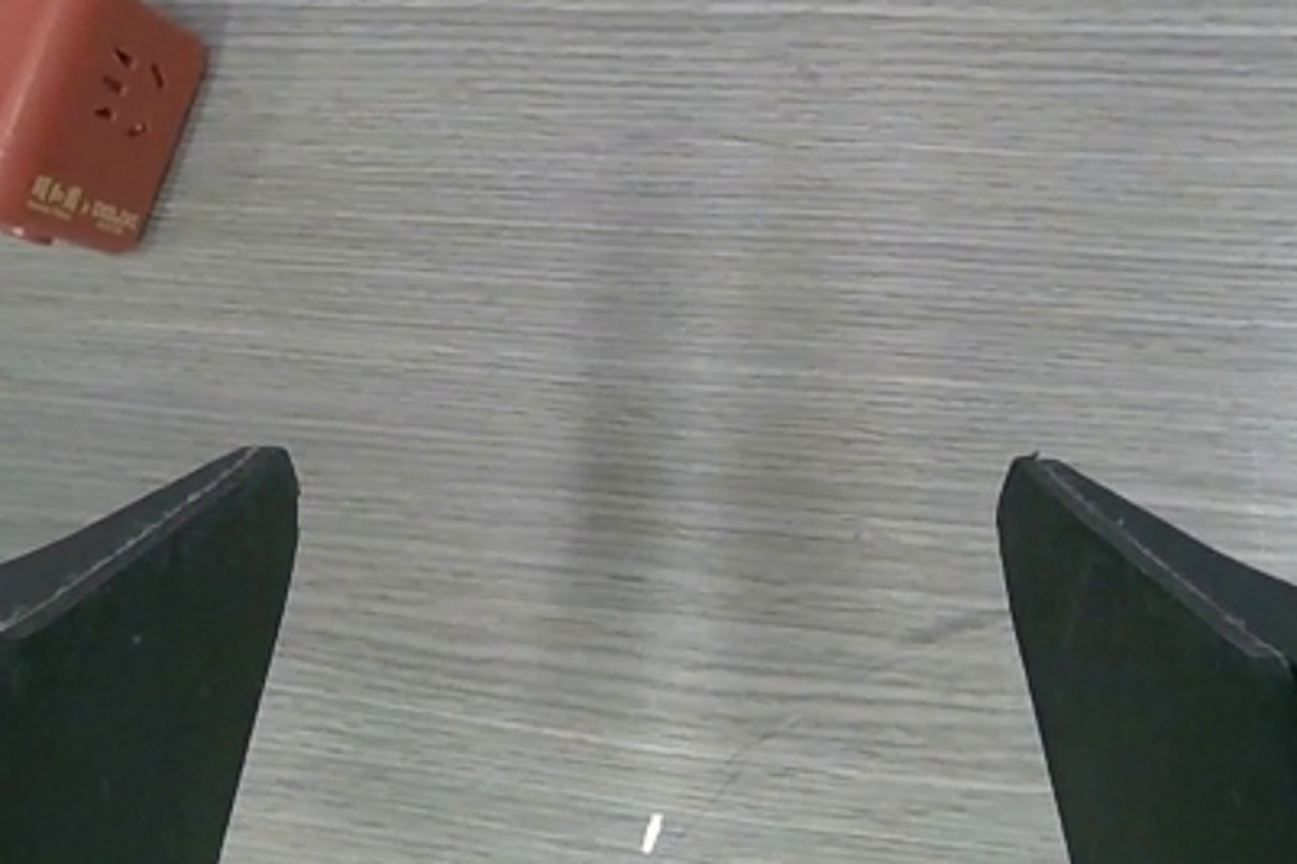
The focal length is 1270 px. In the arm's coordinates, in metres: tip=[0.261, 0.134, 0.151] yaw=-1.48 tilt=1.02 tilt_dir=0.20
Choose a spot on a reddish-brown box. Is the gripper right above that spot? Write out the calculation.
Reddish-brown box: at (1, 82)
Going straight down, the gripper lands at: (758, 498)
Offset right in the picture ≈ -0.150 m
Offset up in the picture ≈ 0.084 m
Picture right, in the arm's axes = (cos(yaw), sin(yaw)) = (cos(-1.48), sin(-1.48)) = (0.091, -0.996)
Picture up, in the arm's axes = (-sin(yaw), cos(yaw)) = (0.996, 0.091)
Move = offset right × picture right + offset up × picture up = -0.150 × (0.091, -0.996) + 0.084 × (0.996, 0.091) = (0.070, 0.157) m
New position = tip + move = (0.261, 0.134) + (0.070, 0.157) = (0.331, 0.291) m
Length of the move = √(0.070² + 0.157²) = 0.172 m
Lined up (within 0.02 m)? 0.172 ≥ 0.02, so no
